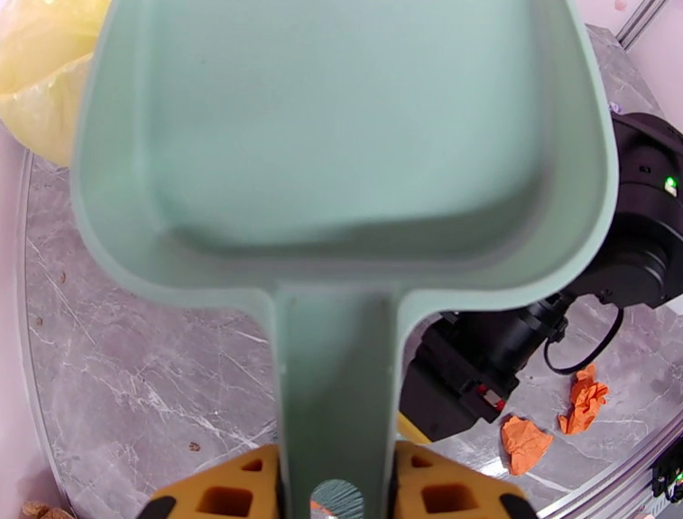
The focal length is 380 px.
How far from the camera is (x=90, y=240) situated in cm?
7.1

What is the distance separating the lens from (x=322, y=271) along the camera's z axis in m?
0.094

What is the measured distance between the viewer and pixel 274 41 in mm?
98

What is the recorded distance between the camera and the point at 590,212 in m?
0.073

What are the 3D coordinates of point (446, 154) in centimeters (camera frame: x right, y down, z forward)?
(2.9, -2.9, 9.9)

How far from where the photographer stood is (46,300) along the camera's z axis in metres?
0.335

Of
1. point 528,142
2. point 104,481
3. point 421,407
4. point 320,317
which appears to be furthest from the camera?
point 104,481

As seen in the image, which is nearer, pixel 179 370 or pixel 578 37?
pixel 578 37

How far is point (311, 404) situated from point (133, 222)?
6.6 cm

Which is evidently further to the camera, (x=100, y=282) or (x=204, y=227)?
(x=100, y=282)

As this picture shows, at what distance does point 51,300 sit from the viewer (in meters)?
0.335

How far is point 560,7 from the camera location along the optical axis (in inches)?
3.04

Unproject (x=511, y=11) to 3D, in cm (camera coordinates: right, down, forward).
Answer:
(5.6, -8.2, 9.4)

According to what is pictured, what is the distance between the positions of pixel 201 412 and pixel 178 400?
27 mm

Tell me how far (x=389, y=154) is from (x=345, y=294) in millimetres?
49

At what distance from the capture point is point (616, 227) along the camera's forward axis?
0.447 ft

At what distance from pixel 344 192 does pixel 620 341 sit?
0.451 meters

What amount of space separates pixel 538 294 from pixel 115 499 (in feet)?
1.437

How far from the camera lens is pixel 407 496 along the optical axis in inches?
2.53

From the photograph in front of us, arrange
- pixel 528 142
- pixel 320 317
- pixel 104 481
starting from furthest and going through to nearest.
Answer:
pixel 104 481 > pixel 528 142 > pixel 320 317

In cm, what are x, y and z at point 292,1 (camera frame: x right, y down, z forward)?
(-1.5, -8.1, 9.6)

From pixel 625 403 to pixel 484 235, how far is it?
0.445m

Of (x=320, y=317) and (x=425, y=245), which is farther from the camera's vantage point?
(x=425, y=245)
